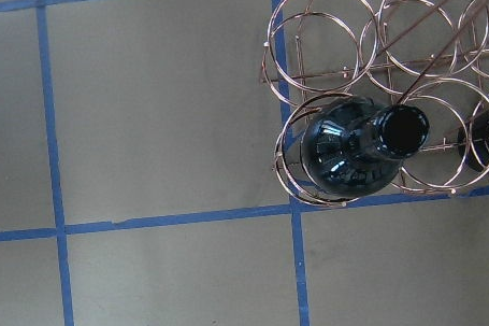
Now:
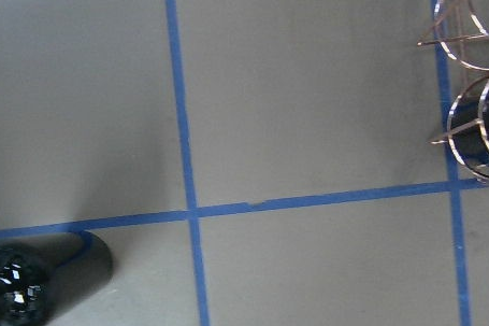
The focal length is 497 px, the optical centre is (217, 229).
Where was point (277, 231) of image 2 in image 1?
[138, 248]
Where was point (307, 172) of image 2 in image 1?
[165, 194]
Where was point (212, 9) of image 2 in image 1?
[79, 43]
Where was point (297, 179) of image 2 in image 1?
[155, 200]
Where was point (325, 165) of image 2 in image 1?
[180, 188]
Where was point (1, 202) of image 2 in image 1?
out of view
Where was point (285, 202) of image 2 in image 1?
[145, 221]
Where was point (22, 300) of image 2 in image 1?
out of view
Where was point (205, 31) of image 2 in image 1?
[73, 64]
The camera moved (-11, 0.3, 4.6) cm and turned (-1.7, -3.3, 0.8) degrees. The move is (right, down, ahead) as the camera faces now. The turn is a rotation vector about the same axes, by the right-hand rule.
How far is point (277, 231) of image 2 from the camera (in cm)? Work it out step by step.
In image 1: (138, 248)
Lens distortion: small
Corrected for the turn = (138, 248) rotated by (1.7, 3.3, -0.8) degrees = (167, 234)
Shift in x = 167 - 277 = -110 px
Pixels from centre = 167 - 217 = -50 px
Depth = (focal length * move right - pixels from centre * move ahead) / shift = (497 * (-11) - (-50) * 4.6) / (-110) = (-5467 - (-230)) / (-110) = -5237 / (-110) = 47.6 cm
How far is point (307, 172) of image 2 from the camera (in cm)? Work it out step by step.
In image 1: (165, 194)
Lens distortion: small
Corrected for the turn = (165, 194) rotated by (1.7, 3.3, -0.8) degrees = (193, 180)
Shift in x = 193 - 307 = -114 px
Pixels from centre = 193 - 217 = -24 px
Depth = (focal length * move right - pixels from centre * move ahead) / shift = (497 * (-11) - (-24) * 4.6) / (-114) = (-5467 - (-110.4)) / (-114) = -5356.6 / (-114) = 47.0 cm
